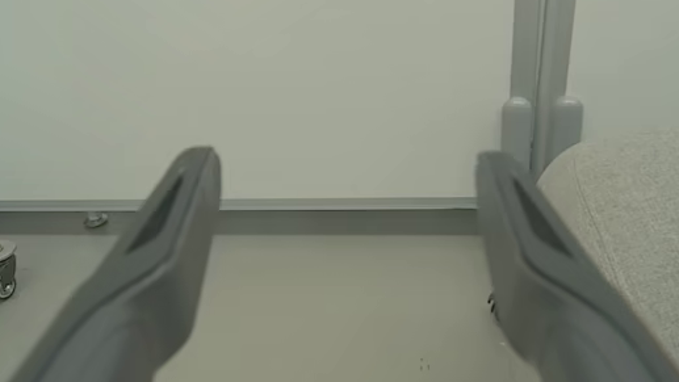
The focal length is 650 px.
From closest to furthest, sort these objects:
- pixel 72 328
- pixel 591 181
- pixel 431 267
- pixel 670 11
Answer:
1. pixel 72 328
2. pixel 591 181
3. pixel 670 11
4. pixel 431 267

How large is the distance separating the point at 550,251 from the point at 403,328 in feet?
2.549

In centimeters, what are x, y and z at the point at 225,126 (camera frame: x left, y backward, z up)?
(16.7, -92.9, 9.4)

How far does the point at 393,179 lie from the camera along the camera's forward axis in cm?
95.0

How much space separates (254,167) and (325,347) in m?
0.286

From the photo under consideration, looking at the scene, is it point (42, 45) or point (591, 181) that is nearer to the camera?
point (591, 181)

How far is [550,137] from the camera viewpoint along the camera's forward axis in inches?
34.41

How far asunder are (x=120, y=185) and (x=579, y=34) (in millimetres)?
703

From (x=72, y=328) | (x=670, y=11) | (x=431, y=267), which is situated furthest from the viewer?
(x=431, y=267)

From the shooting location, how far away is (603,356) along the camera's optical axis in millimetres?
73

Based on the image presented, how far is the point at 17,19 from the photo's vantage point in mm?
863

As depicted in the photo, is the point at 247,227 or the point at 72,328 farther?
the point at 247,227

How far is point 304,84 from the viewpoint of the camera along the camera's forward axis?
2.904ft

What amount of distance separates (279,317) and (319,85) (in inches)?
12.46

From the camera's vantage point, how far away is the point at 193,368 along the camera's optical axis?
2.654ft

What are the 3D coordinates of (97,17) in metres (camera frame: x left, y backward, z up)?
(0.333, -0.855, 0.238)

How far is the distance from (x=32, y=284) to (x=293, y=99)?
1.581 feet

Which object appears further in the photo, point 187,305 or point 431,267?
point 431,267

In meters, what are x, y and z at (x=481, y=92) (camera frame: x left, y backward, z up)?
(-0.192, -0.868, 0.134)

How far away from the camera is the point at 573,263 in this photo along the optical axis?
8.6cm

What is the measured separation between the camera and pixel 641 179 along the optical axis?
470 millimetres

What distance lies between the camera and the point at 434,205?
3.165ft

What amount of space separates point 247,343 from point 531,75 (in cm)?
50.9
